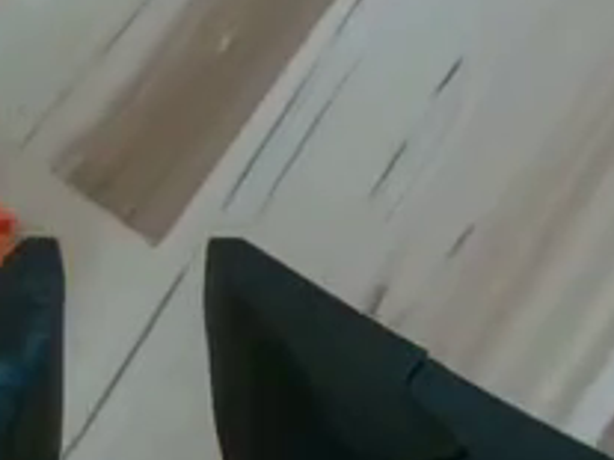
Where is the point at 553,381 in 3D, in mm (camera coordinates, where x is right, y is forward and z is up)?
(40, 183, -25)

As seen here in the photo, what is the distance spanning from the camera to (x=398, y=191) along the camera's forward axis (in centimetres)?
16.3

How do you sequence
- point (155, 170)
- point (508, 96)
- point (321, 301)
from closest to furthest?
point (321, 301), point (155, 170), point (508, 96)

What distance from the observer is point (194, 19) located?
14.1 centimetres

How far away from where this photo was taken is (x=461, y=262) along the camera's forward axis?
0.171 m

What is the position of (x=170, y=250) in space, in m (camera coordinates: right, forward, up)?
(-0.021, 0.148, -0.003)

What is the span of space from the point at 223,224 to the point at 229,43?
0.091 feet

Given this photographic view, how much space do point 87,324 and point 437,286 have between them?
0.193 feet

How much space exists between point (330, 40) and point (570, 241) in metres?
0.057

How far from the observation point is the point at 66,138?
137 millimetres

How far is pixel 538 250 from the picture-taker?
17.7 cm

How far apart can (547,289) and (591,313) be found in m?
0.010

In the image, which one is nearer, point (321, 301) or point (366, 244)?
point (321, 301)

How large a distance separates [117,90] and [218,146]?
18 mm

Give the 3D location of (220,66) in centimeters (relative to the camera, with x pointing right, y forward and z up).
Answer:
(-1.3, 14.5, 2.4)

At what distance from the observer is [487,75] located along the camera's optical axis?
16.5 cm

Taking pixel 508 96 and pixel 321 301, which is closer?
pixel 321 301

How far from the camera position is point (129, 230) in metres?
0.144

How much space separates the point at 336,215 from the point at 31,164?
5.0 centimetres

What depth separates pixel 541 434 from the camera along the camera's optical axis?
0.234 feet

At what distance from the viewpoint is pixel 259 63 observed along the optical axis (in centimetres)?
14.7

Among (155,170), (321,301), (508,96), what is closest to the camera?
(321,301)
